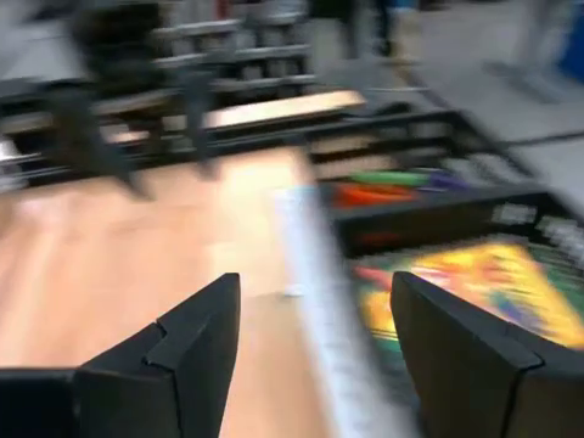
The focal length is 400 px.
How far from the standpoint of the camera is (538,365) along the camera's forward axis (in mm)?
60

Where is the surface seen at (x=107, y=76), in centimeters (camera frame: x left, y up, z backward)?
(12.7, 9.9, -26.6)

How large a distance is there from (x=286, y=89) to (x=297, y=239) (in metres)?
2.27

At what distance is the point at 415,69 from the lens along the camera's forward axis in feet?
10.83

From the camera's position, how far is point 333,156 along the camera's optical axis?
1.157ft

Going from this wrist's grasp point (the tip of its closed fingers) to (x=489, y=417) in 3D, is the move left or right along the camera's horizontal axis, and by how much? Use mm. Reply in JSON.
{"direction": "right", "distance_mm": 27}

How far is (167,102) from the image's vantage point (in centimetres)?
29.4

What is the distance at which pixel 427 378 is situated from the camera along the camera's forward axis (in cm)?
8.7

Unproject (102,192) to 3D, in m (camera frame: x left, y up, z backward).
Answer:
(0.305, 0.042, -0.620)

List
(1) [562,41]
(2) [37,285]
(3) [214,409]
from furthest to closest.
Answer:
1. (1) [562,41]
2. (2) [37,285]
3. (3) [214,409]

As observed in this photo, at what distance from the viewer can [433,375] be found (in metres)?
0.08

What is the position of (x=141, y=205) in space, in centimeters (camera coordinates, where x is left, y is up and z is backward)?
(22.9, 2.1, -59.0)

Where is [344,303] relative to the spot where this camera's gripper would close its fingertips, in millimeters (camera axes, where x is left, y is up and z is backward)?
(-29, -37, -155)

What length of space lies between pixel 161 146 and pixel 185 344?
640mm

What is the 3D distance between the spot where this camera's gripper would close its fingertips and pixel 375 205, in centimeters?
16.0

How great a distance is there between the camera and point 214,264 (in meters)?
0.49

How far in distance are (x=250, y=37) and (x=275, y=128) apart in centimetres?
180.9

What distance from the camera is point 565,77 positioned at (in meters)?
3.03

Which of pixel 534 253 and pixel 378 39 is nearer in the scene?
pixel 534 253

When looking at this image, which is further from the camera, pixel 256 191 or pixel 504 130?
pixel 504 130

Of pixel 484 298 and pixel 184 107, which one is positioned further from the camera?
pixel 184 107

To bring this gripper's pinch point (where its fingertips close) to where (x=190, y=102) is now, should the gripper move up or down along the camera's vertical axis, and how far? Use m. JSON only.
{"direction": "up", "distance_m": 0.104}

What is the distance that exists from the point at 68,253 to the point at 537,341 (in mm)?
565

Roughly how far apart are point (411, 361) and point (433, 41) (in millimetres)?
4310

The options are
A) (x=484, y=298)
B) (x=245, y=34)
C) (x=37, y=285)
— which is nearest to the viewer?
(x=484, y=298)

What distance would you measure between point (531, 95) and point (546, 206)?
309.8cm

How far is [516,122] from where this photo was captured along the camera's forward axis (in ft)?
8.37
